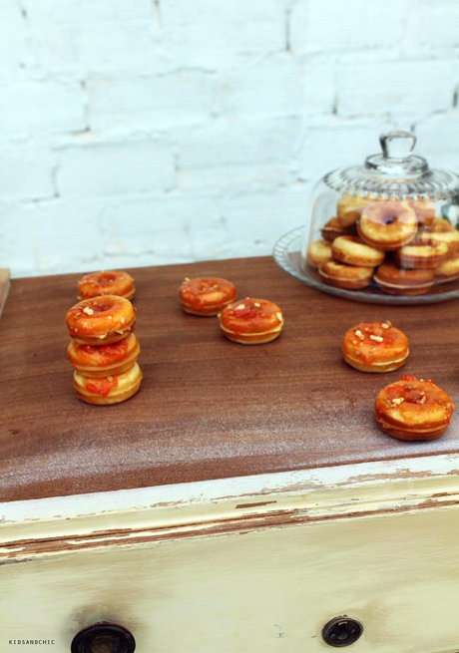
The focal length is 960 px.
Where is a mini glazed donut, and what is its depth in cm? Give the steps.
Location: (413, 409)
Edges: (374, 407), (452, 412)
Size in pixels = sqrt((452 - 374)^2 + (412 - 407)^2) = 78 px
Physical size ≈ 7.0 cm
Distance = focal length * physical size / size in pixels = 960 * 7.0 / 78 = 86.2 cm
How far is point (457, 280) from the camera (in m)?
1.117
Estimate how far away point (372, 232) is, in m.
1.068
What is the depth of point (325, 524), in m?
0.870
